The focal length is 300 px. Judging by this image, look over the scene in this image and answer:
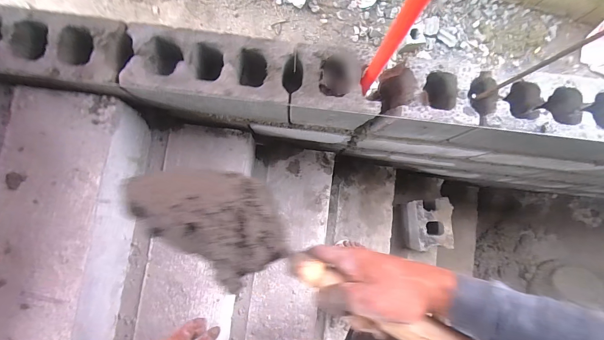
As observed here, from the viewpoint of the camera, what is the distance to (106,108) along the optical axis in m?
0.754

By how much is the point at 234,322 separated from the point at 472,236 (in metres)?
1.505

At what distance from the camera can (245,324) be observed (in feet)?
3.597

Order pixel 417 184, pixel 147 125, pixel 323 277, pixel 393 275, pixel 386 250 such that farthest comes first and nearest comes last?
pixel 417 184
pixel 386 250
pixel 147 125
pixel 323 277
pixel 393 275

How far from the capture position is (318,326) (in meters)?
1.296

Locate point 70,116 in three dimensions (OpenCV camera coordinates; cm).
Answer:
(-58.8, -13.6, 75.3)

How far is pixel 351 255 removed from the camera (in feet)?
1.094

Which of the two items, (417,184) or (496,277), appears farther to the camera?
(496,277)

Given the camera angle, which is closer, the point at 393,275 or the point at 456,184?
the point at 393,275

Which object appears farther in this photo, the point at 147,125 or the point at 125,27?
the point at 147,125

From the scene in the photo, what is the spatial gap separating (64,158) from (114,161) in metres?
0.107

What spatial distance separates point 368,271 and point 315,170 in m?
0.854

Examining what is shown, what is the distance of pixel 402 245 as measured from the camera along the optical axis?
1546mm

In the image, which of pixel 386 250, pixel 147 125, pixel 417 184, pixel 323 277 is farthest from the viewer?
pixel 417 184

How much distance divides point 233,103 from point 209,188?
1.607ft

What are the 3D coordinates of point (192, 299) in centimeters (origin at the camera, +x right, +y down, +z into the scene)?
(-33.1, 39.2, 90.1)

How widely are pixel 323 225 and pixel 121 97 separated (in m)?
0.781

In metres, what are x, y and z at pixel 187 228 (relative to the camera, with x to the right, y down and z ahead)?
(-0.130, 0.066, 0.337)

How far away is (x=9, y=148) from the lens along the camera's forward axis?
732 millimetres

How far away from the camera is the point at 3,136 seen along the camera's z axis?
0.743 m

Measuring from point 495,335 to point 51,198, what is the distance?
3.053 feet

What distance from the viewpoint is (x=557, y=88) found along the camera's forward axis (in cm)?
73.9

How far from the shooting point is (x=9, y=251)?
0.705m
